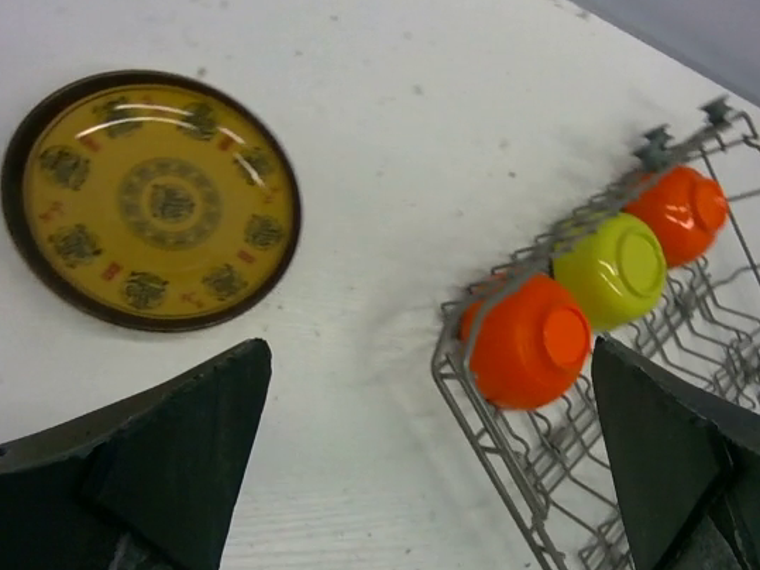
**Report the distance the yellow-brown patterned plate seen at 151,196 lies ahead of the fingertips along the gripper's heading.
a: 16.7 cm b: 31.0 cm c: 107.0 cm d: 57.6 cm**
a

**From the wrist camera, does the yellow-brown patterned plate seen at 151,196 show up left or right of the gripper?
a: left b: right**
a

